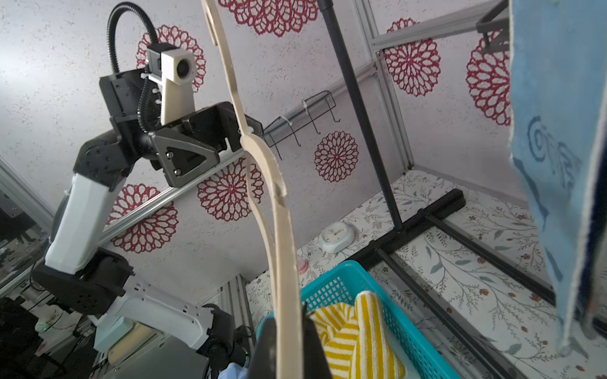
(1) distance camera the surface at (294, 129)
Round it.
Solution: 82 centimetres.
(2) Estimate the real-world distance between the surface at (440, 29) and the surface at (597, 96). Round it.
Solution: 54 centimetres.
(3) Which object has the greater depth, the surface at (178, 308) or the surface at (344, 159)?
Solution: The surface at (344, 159).
